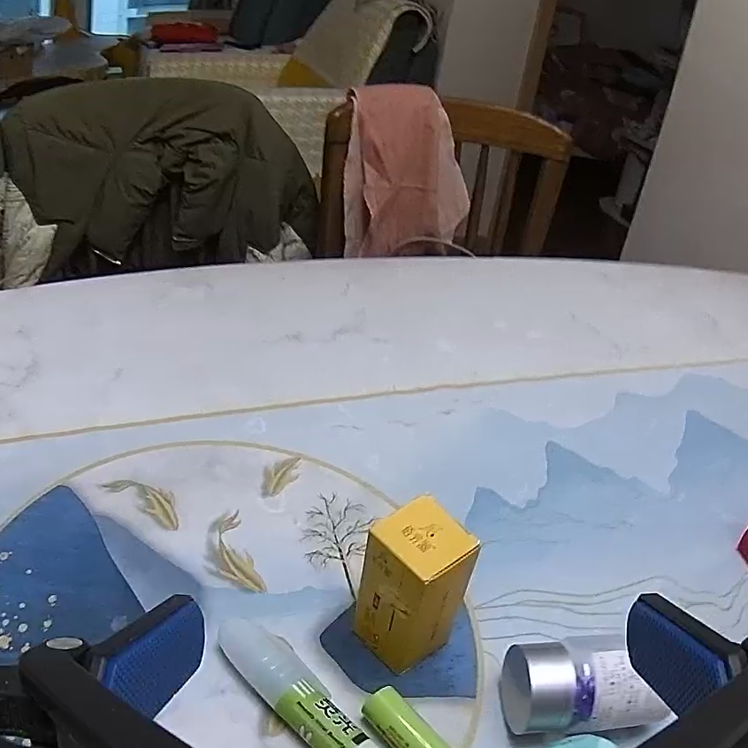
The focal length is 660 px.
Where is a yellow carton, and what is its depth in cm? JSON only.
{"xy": [421, 557], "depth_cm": 24.0}
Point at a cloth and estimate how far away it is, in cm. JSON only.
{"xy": [406, 190], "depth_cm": 108.6}
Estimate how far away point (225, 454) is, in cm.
36.3
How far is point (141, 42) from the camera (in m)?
2.84
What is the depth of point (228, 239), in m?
1.12
